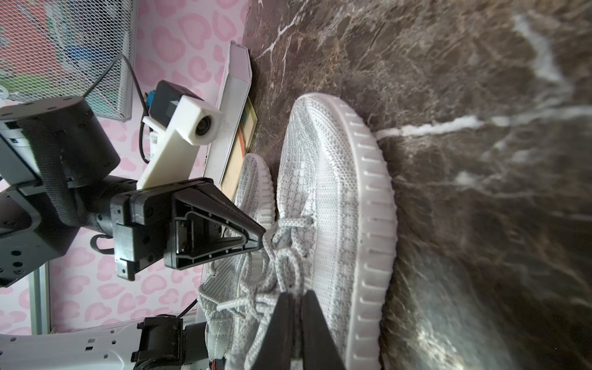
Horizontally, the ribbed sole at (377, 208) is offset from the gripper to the right.
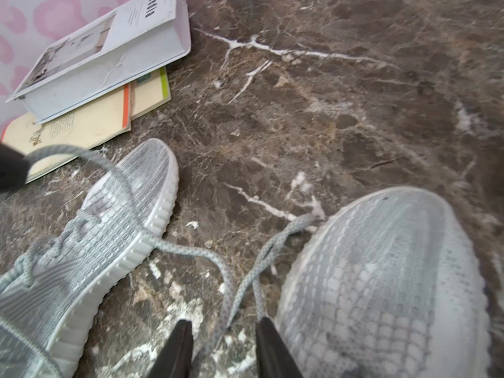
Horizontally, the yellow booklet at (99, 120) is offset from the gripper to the left.
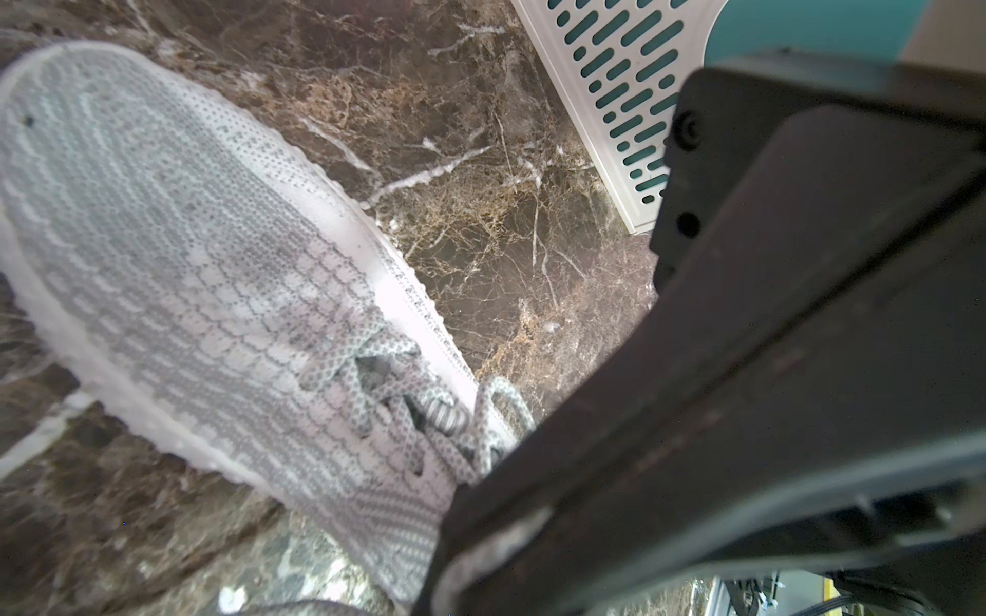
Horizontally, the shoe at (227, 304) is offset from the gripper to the left.
